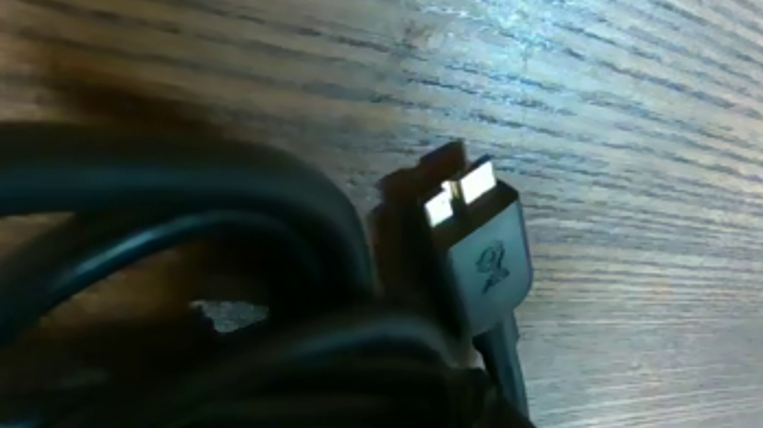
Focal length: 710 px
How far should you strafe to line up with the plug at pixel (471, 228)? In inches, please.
That's 0.7 in right.
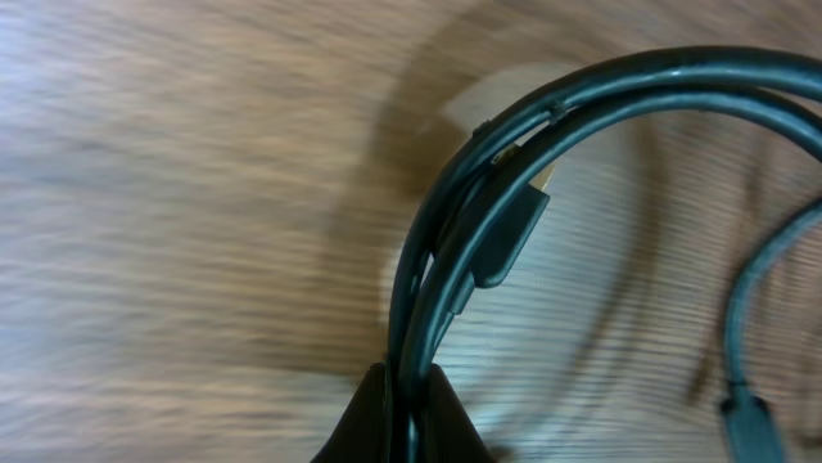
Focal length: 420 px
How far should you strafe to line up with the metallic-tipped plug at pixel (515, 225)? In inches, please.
That's 0.9 in right.
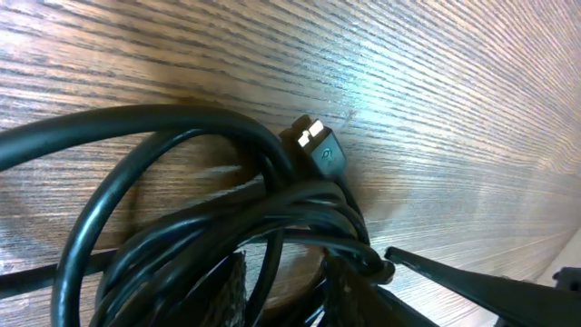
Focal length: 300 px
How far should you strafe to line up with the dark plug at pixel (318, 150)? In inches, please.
That's 0.4 in right.
